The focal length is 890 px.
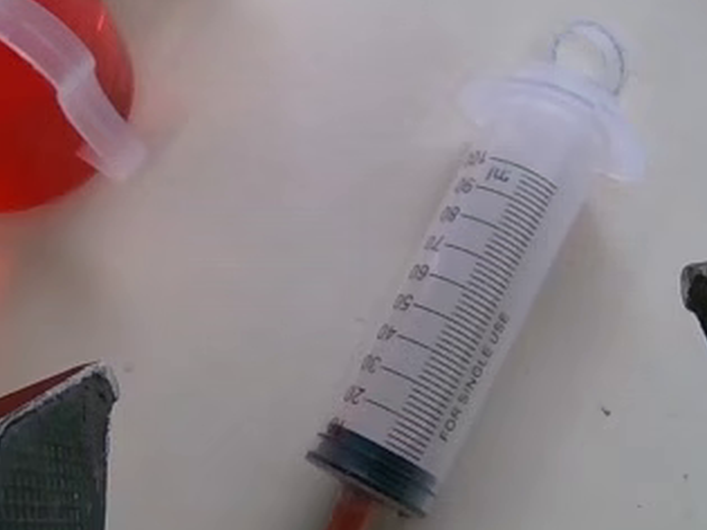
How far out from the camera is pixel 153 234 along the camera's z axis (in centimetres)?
26.3

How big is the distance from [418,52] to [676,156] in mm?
84

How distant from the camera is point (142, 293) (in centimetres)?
25.7

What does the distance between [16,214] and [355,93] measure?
0.110 metres

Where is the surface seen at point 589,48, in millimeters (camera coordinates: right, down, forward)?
(73, -67, 281)

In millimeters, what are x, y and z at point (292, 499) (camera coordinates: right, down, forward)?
(-16, 62, 232)

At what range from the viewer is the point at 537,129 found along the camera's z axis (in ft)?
0.838

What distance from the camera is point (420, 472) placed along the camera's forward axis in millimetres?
215

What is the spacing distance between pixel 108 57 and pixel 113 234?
0.051 metres

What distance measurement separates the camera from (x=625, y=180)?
263 mm

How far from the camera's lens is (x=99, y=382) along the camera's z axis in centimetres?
10.0

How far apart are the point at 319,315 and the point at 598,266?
7.9cm

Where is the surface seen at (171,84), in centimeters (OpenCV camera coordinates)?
(-5.7, -5.7, 28.1)

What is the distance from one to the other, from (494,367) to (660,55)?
120 mm

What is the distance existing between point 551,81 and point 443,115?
1.34 inches

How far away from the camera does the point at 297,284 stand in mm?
255

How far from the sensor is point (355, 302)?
252 millimetres

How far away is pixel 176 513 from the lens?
0.232m
